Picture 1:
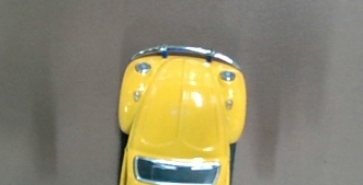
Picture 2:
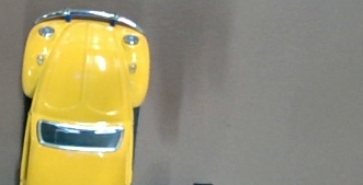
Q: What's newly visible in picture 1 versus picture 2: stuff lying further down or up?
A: up
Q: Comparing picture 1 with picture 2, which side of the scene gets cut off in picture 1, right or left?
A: right
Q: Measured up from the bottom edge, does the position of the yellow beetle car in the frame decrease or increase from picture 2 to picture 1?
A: decrease
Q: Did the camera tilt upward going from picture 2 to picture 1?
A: yes
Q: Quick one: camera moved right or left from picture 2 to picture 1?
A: left
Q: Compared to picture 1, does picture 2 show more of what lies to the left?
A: no
